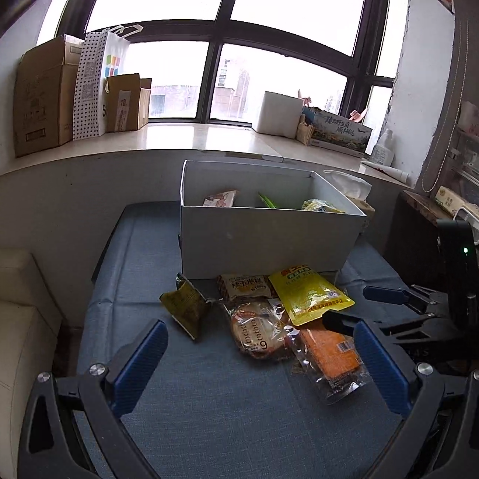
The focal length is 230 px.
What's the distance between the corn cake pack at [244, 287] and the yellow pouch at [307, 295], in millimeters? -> around 86 millimeters
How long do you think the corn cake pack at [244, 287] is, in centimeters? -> around 7.7 centimeters
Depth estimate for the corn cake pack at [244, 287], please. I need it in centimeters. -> around 31.0 centimeters
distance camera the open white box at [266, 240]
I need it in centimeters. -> around 31.6 centimeters
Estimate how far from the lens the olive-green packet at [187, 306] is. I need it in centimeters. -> around 25.5 centimeters
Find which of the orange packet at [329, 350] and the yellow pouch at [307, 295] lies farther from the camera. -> the yellow pouch
